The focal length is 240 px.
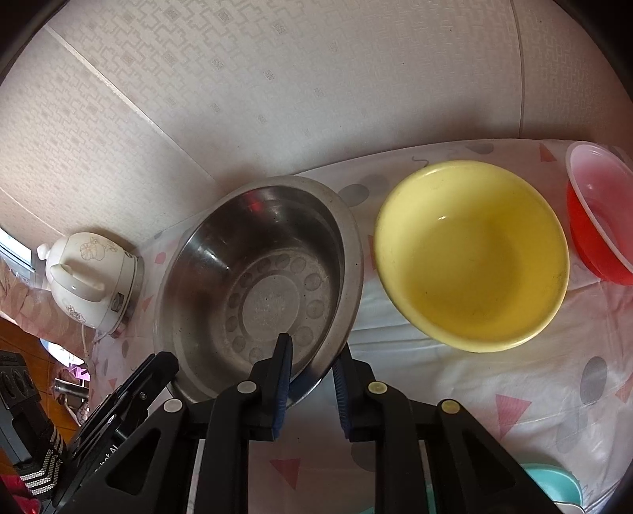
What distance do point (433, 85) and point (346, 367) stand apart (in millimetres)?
251

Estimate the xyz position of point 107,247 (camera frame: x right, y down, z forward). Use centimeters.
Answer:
(-31.9, -4.5, 27.9)

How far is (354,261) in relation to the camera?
116 millimetres

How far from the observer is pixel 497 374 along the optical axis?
0.333ft

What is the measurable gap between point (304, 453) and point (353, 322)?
10.3 cm

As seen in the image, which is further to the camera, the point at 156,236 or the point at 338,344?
the point at 156,236

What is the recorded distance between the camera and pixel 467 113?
17.6cm

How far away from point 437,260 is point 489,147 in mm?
140

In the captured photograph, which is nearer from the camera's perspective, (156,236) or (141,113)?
(141,113)

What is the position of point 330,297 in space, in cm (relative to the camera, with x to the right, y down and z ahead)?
(1.3, 1.5, 16.8)

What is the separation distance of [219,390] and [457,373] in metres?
0.149

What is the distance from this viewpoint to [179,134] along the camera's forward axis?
20.3cm

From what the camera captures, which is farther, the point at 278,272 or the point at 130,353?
the point at 130,353

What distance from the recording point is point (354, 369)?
0.294 ft

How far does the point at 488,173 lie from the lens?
112 millimetres

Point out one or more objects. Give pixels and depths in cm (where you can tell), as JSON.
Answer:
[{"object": "yellow bowl", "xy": [470, 257], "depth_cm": 13.5}, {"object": "red plastic bowl", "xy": [597, 221]}, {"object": "teal dish", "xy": [554, 486]}]

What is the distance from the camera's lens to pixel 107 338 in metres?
0.325

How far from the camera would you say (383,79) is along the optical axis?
0.529 feet
